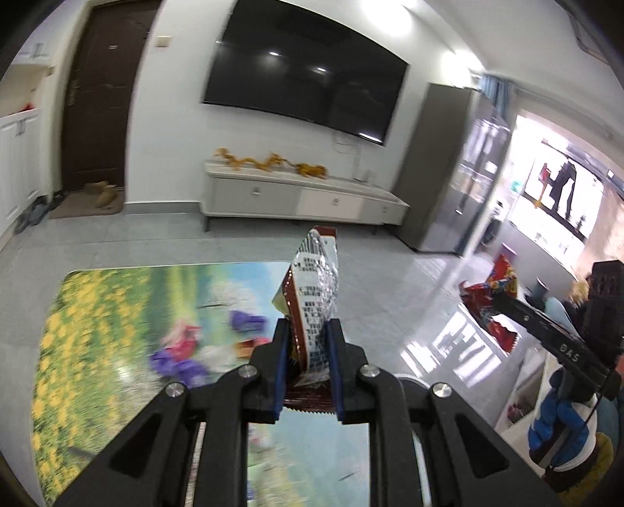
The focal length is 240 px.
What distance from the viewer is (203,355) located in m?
0.31

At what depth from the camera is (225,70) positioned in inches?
44.06

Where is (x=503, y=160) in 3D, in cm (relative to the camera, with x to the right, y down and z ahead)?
(225.9, -112.0, 200.4)

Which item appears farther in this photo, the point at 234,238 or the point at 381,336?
the point at 234,238

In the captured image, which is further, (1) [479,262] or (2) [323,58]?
(1) [479,262]

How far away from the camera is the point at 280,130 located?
1599 mm

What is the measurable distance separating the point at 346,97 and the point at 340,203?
2.864 ft

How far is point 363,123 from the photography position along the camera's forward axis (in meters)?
1.78

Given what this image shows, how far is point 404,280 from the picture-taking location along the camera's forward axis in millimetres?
1689

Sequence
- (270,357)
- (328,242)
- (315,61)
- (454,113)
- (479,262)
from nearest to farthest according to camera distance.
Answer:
(270,357), (328,242), (315,61), (454,113), (479,262)

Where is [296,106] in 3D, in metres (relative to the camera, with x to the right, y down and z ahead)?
(-0.109, -1.054, 1.482)

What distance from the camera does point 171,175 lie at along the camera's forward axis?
143.1 cm

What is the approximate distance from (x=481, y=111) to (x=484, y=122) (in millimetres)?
138

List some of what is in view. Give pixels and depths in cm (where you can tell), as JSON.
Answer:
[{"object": "wall TV", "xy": [308, 69], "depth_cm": 133.2}, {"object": "red wrapper", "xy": [492, 300], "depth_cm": 17.3}, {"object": "low white TV cabinet", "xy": [296, 198], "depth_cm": 167.0}, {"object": "dark door", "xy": [97, 101]}]

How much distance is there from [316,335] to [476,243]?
3405 millimetres

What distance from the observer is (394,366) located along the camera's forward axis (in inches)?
38.49

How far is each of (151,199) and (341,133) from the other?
1593 millimetres

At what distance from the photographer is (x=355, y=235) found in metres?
2.15
